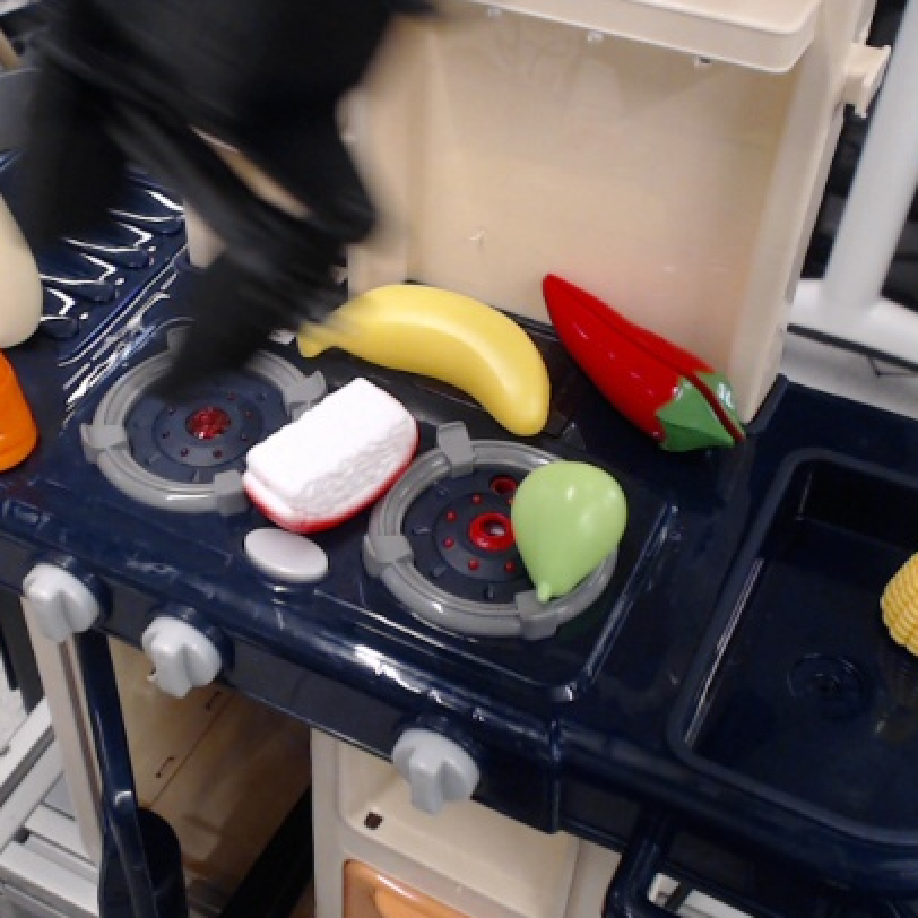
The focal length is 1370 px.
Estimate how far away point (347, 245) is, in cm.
25.4
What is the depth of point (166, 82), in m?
0.261
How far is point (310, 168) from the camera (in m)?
0.262
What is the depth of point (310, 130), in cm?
26.9
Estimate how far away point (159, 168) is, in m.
0.284
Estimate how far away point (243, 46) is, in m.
0.247
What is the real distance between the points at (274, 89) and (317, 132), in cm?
1.2
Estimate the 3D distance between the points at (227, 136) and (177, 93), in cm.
1.3
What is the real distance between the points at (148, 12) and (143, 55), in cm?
0.9
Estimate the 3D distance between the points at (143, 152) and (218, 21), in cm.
4.9
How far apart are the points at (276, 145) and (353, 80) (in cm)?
3.1
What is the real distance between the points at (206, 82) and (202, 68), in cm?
0.3
